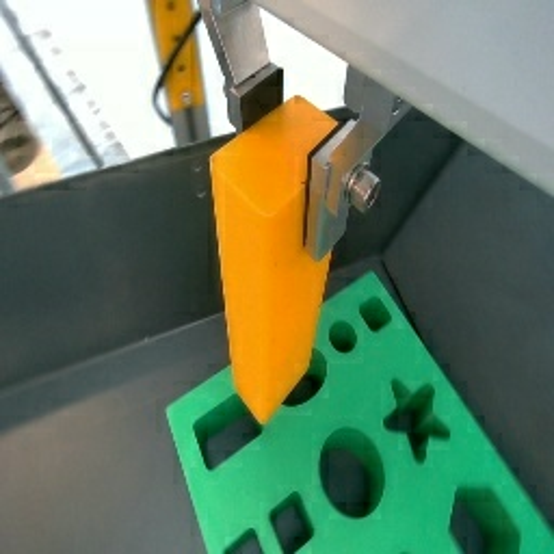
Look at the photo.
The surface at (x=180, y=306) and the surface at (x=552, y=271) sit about 0.357 meters from each other.
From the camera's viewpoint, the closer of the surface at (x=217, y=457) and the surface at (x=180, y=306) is the surface at (x=217, y=457).
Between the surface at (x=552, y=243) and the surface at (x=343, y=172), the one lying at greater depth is the surface at (x=552, y=243).
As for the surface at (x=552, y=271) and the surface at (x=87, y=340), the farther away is the surface at (x=87, y=340).
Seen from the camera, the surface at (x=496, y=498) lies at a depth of 0.265 meters.
